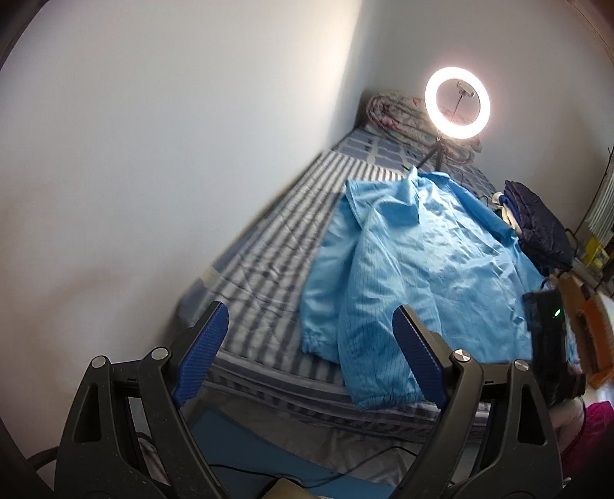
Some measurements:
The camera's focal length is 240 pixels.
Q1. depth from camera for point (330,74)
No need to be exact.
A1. Roughly 520 mm

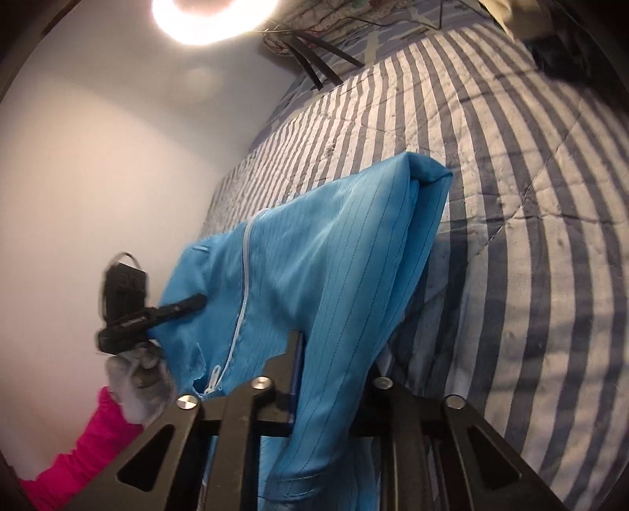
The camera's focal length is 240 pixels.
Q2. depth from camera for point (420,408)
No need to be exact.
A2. Roughly 65 mm

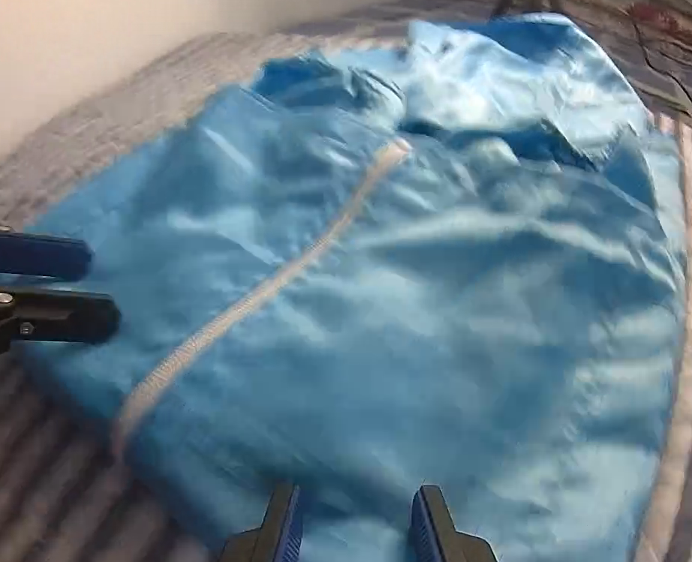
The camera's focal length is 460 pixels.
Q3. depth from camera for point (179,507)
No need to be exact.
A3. Roughly 130 mm

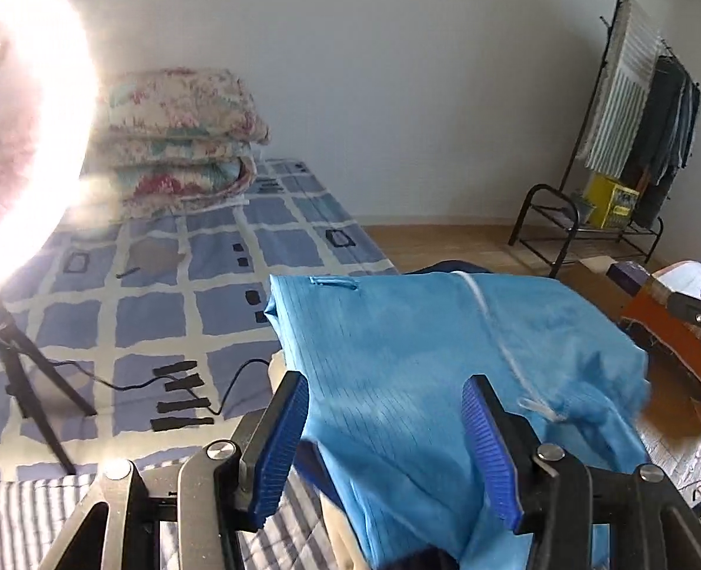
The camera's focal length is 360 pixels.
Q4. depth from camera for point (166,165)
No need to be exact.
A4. Roughly 722 mm

